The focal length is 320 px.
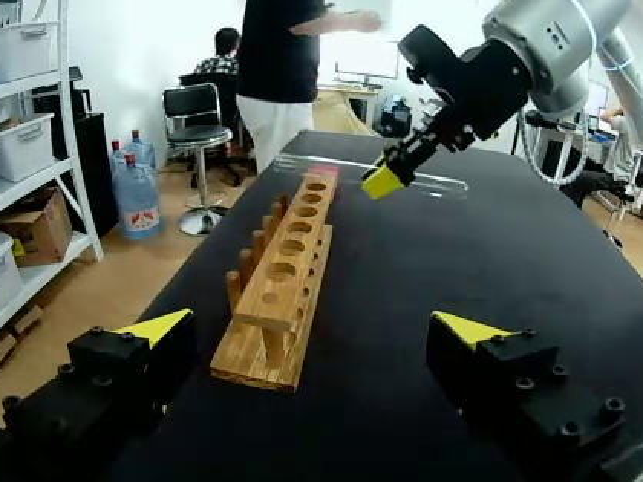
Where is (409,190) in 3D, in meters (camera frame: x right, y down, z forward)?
(0.165, -0.092, 0.583)

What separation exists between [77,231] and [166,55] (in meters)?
1.65

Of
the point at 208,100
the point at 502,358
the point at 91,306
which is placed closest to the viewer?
the point at 502,358

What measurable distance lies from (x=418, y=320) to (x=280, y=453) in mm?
181

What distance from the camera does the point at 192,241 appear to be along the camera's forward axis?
172.0cm

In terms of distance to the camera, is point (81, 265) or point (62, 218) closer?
point (62, 218)

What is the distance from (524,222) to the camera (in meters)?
0.49

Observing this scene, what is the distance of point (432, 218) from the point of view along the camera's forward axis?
1.608 ft

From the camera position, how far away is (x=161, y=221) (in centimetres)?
176.5

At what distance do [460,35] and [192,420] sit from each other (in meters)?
3.11

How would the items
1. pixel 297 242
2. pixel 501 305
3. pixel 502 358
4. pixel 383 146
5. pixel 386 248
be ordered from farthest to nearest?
pixel 383 146 > pixel 386 248 > pixel 501 305 > pixel 297 242 > pixel 502 358

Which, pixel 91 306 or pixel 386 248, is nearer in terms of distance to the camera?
pixel 386 248

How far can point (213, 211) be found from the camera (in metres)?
1.92

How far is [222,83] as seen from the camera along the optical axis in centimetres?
197.1

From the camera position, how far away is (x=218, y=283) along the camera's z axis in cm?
33.0

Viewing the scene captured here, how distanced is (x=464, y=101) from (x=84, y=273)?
176.8 centimetres

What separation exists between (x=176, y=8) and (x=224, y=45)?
2.084 feet

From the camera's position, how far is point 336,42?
2.47m

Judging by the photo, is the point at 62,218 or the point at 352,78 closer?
the point at 62,218

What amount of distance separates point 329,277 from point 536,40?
313mm

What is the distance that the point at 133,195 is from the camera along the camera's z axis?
1.52 m

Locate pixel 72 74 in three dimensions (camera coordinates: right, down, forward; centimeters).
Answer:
(-142.7, -89.6, 124.3)

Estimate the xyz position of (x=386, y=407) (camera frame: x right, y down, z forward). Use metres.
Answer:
(0.049, 0.128, 0.220)
